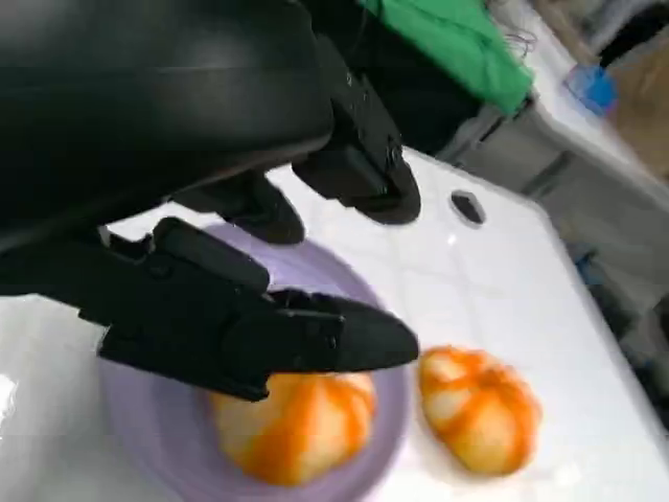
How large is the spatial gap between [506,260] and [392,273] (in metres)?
0.19

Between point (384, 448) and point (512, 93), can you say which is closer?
point (384, 448)

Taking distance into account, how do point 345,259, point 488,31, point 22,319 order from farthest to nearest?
1. point 488,31
2. point 345,259
3. point 22,319

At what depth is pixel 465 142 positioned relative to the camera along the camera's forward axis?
2.646ft

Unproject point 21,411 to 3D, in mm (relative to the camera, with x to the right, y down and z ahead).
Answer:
(-158, 79, 202)

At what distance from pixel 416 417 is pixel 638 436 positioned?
0.920 ft

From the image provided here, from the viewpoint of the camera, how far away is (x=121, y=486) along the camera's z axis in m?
0.20

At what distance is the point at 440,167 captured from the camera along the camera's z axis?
22.35 inches

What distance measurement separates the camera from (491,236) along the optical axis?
518 mm

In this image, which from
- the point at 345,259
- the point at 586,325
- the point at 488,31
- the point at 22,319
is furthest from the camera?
the point at 488,31

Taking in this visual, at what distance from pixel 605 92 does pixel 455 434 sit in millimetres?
998

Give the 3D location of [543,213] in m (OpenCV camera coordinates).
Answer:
(0.316, -0.061, 0.638)

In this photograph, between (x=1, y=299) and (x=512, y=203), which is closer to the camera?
(x=1, y=299)

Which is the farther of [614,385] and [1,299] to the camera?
[614,385]

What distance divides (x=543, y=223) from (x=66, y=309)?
1.989ft

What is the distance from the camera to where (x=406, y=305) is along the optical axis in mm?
374

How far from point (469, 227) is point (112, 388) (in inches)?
16.42

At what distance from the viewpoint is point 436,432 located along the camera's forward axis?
301 mm

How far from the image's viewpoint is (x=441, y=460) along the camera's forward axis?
295mm

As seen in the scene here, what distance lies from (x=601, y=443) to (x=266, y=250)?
0.36 m

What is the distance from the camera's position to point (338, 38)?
0.63 meters

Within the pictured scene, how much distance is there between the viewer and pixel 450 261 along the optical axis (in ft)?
1.46

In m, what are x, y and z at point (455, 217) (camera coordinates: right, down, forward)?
(0.142, -0.044, 0.507)
